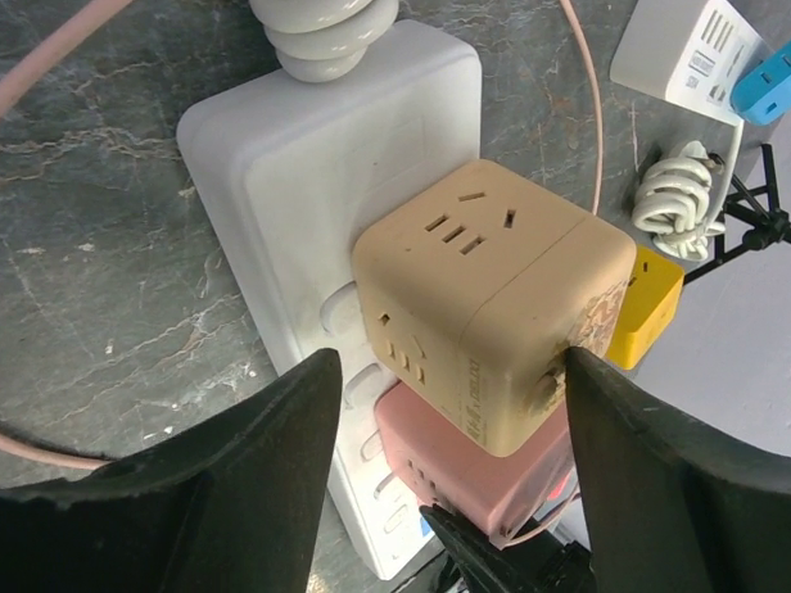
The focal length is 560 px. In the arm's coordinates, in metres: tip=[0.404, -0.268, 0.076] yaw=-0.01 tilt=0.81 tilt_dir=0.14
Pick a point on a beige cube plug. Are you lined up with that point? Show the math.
Beige cube plug: pixel (491, 268)
Going straight down, the gripper lands at: (449, 356)
Error right in the picture ≈ 0.012 m
Error up in the picture ≈ 0.025 m
Picture right, in the arm's axes = (cos(yaw), sin(yaw)) = (cos(-0.01), sin(-0.01)) = (1.000, -0.010)
Picture up, in the arm's axes = (-sin(yaw), cos(yaw)) = (0.010, 1.000)
Move = error right * picture right + error up * picture up = 0.012 * (1.000, -0.010) + 0.025 * (0.010, 1.000) = (0.012, 0.025) m
Target = tip + move = (0.404, -0.268) + (0.012, 0.025) = (0.416, -0.243) m
Length of the move = sqrt(0.012^2 + 0.025^2) = 0.028 m
Lined up (within 0.02 m)? 0.028 >= 0.02, so no
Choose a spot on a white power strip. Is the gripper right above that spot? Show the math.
White power strip: pixel (310, 155)
Going straight down, the gripper lands at: (449, 356)
Error right in the picture ≈ -0.010 m
Error up in the picture ≈ 0.052 m
Picture right, in the arm's axes = (cos(yaw), sin(yaw)) = (cos(-0.01), sin(-0.01)) = (1.000, -0.010)
Picture up, in the arm's axes = (-sin(yaw), cos(yaw)) = (0.010, 1.000)
Move = error right * picture right + error up * picture up = -0.010 * (1.000, -0.010) + 0.052 * (0.010, 1.000) = (-0.009, 0.052) m
Target = tip + move = (0.404, -0.268) + (-0.009, 0.052) = (0.395, -0.216) m
Length of the move = sqrt((-0.009)^2 + 0.052^2) = 0.053 m
Lined up (within 0.02 m)? 0.053 >= 0.02, so no
